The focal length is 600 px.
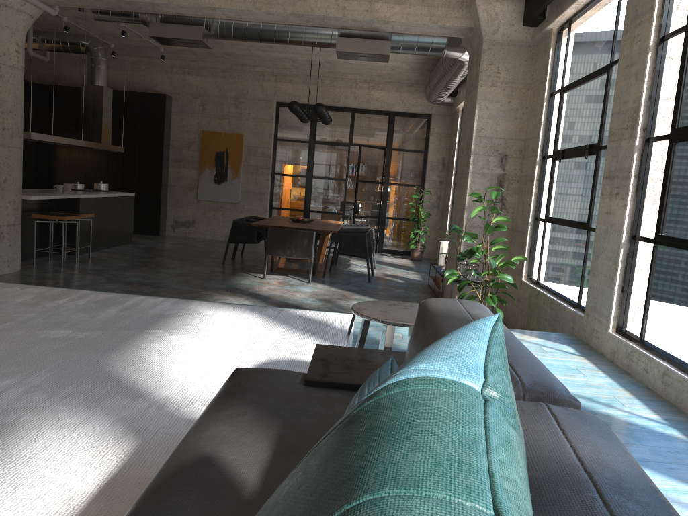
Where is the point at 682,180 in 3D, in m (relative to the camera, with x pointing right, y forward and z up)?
(1.90, 3.35, 0.44)

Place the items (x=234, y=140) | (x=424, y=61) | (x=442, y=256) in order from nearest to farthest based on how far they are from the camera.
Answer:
(x=442, y=256)
(x=424, y=61)
(x=234, y=140)

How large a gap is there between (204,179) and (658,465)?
1184 centimetres

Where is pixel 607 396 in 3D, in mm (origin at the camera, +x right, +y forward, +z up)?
(1388, 3144, -732)

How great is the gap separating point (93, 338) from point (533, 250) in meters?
4.39

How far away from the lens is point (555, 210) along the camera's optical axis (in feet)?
18.2

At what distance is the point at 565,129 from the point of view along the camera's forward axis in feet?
17.9

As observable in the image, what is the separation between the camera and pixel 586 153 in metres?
4.81

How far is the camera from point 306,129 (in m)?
13.1

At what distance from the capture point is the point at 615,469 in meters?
0.70

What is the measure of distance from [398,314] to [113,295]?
285 centimetres

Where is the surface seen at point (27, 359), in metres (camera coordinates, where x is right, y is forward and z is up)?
(-1.56, 2.93, -0.50)

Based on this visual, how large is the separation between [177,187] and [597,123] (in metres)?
10.2

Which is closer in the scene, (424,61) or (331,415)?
(331,415)

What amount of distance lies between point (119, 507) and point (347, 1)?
6190 mm

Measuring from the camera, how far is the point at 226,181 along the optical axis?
515 inches

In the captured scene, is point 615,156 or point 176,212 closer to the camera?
point 615,156

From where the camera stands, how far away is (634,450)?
8.11ft

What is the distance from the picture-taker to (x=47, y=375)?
273 cm

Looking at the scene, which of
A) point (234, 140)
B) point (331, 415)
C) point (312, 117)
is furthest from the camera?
point (234, 140)

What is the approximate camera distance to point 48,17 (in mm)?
9932

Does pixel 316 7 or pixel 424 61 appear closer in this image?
pixel 316 7

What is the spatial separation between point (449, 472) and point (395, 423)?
10 centimetres
